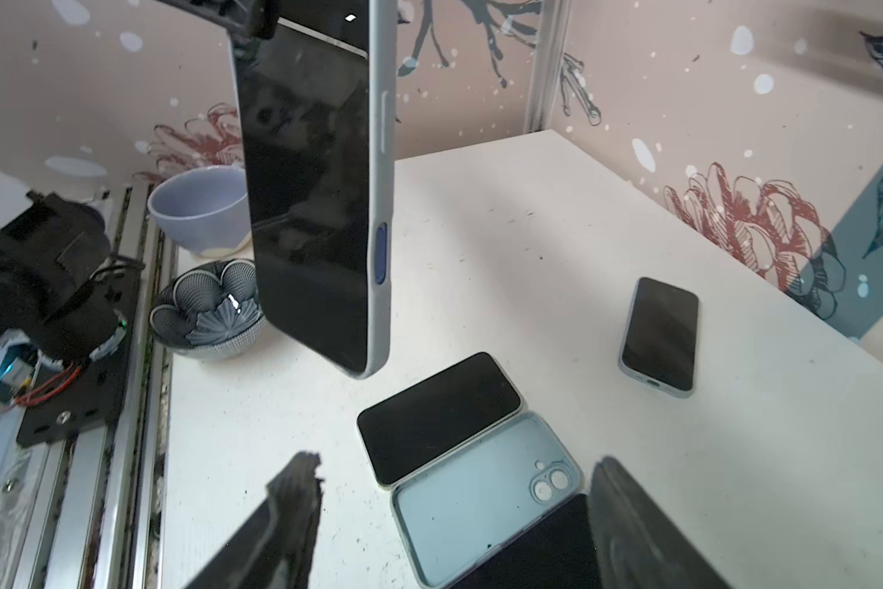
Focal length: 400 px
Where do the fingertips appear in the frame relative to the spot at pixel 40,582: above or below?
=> Above
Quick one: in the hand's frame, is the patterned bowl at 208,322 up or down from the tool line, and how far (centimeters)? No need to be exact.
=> 17 cm down
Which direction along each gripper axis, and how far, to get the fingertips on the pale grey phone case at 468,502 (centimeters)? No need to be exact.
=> 1 cm to the right / 23 cm down / 14 cm forward
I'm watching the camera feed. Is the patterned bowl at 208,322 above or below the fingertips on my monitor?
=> Above
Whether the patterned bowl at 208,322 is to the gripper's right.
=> No
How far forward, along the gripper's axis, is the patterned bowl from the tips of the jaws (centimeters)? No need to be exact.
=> 29 cm
